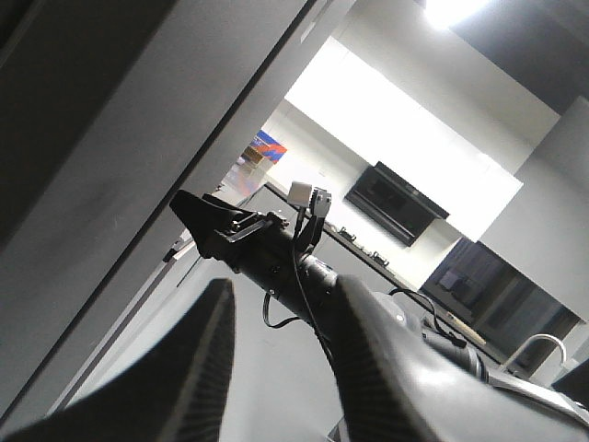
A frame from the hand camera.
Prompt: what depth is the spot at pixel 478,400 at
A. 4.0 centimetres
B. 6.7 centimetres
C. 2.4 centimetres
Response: B

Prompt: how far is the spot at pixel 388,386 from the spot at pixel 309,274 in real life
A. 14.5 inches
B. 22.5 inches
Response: A

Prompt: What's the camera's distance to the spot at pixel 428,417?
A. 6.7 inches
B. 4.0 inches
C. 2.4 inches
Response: C

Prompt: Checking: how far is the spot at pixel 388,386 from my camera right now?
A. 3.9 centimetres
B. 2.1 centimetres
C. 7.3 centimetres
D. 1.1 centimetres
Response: C

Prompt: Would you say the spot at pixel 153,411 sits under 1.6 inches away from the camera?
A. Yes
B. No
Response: B

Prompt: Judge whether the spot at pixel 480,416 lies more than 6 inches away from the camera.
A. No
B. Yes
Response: A

